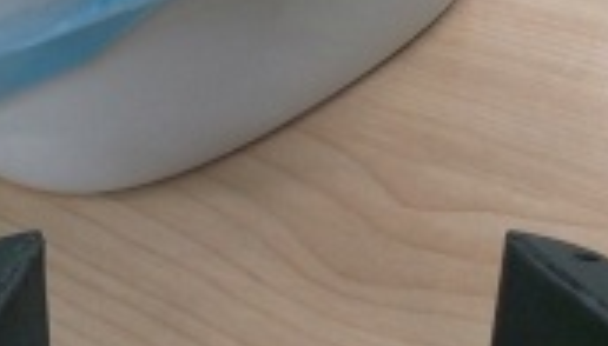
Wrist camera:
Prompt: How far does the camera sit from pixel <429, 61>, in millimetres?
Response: 218

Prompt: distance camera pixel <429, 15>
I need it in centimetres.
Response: 22.2

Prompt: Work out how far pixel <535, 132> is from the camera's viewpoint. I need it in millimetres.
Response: 196

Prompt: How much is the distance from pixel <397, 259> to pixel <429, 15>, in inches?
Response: 3.2

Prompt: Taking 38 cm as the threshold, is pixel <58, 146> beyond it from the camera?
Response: no

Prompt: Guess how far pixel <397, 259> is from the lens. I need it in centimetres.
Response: 17.0

